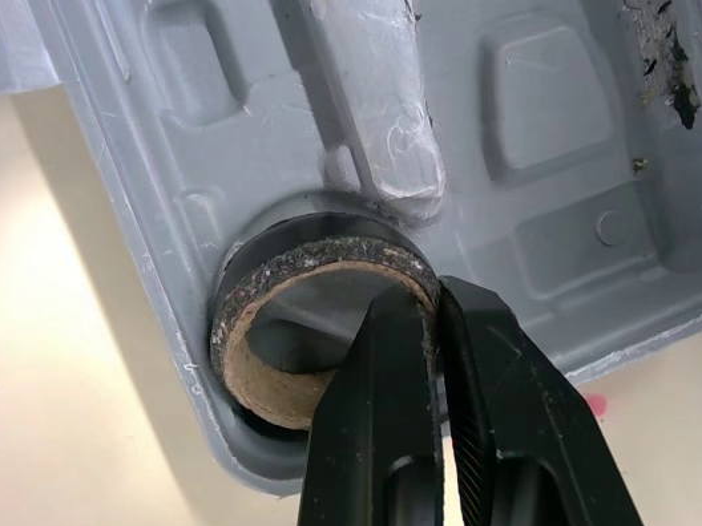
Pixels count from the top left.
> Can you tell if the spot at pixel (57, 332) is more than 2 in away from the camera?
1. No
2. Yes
2
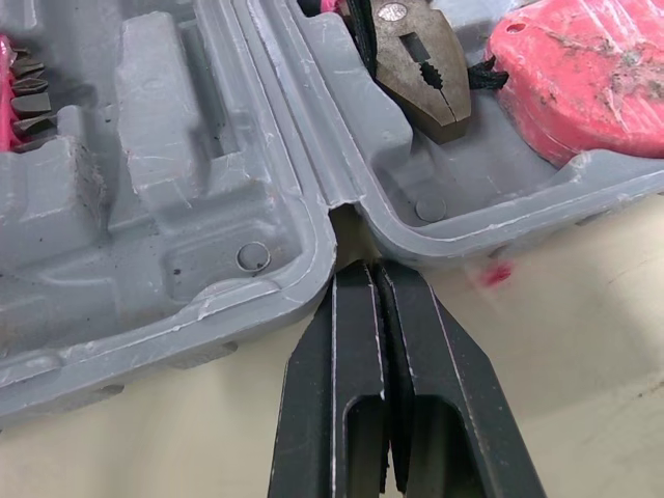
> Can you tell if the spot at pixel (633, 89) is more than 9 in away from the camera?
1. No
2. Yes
1
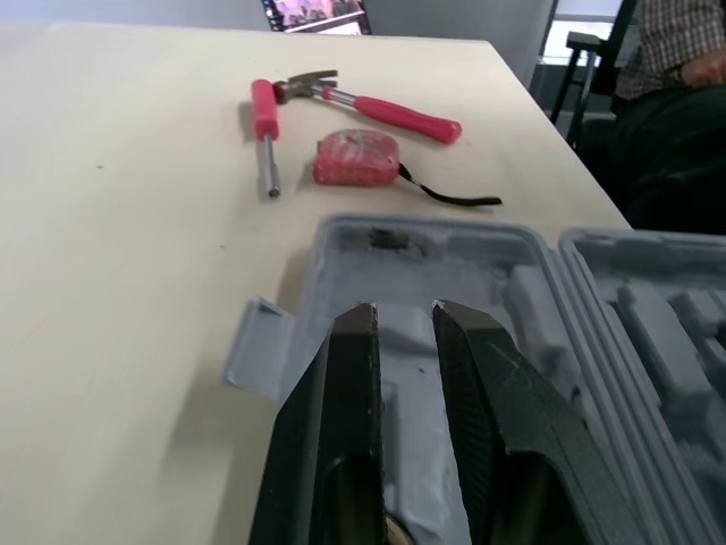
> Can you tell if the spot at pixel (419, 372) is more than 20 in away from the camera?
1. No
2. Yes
1
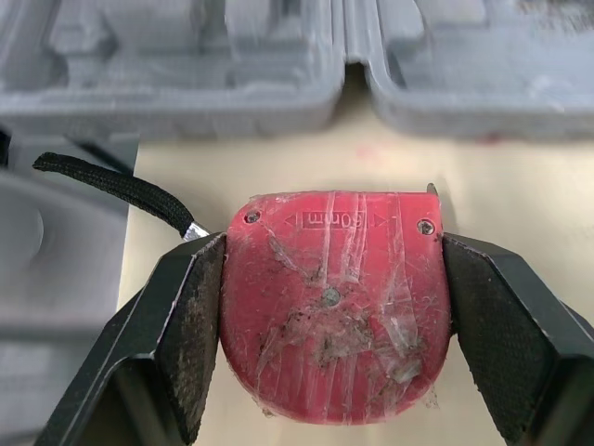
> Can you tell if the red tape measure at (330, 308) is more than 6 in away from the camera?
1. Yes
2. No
2
